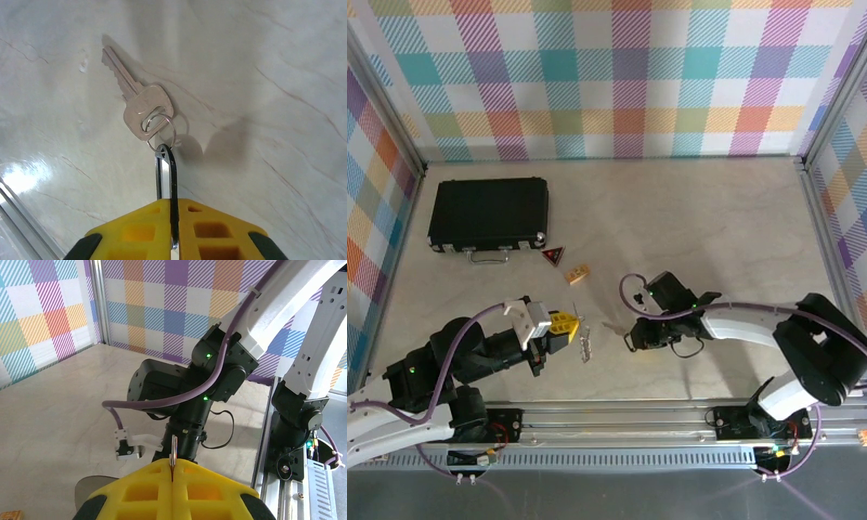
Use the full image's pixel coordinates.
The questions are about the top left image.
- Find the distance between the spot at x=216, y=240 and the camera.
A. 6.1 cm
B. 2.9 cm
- A.
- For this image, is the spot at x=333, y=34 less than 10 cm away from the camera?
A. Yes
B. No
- A.
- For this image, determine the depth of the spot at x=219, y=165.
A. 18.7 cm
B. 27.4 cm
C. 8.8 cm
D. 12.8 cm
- C.
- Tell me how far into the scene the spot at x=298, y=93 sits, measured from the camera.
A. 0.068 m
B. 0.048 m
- A.
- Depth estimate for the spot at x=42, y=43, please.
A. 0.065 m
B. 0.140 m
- B.
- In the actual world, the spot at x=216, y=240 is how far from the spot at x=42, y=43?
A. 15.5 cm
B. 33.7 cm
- A.
